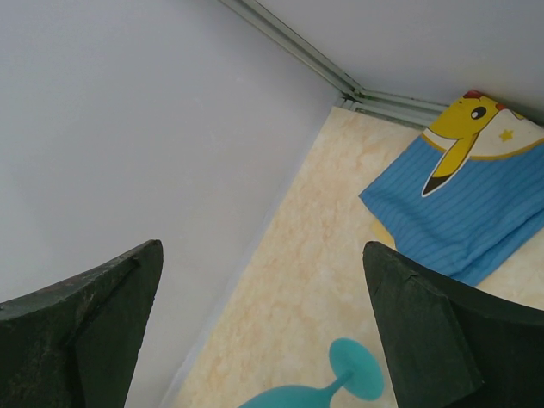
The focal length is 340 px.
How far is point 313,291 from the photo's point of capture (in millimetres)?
619

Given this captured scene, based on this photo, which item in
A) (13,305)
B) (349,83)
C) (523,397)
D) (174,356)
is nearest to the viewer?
(523,397)

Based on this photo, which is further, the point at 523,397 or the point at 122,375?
the point at 122,375

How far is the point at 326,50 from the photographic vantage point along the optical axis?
633 mm

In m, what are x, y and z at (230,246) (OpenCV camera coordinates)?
(-0.099, 0.101, 0.803)

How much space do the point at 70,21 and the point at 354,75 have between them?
0.509m

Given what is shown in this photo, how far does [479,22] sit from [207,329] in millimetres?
817

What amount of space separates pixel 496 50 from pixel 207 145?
19.44 inches

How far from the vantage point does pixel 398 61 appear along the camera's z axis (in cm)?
50.9

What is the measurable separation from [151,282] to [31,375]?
71 millimetres

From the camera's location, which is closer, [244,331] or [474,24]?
[474,24]

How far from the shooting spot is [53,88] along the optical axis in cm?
53.0

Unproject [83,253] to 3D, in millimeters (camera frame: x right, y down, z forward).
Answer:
(-370, 97, 658)

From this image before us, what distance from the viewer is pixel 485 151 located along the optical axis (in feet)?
1.420

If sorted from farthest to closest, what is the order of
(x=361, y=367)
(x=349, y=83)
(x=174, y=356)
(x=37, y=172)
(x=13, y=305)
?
(x=174, y=356) → (x=349, y=83) → (x=37, y=172) → (x=361, y=367) → (x=13, y=305)

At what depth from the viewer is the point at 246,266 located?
2.672 feet

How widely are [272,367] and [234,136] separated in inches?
18.18

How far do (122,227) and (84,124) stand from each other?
0.690 ft

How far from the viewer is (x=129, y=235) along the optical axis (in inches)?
26.93

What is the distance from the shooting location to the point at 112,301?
0.339ft

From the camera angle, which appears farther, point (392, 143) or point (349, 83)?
point (349, 83)

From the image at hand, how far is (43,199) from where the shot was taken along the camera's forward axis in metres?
0.587

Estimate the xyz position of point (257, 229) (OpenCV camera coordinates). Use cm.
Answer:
(-3.4, 6.1, 81.3)
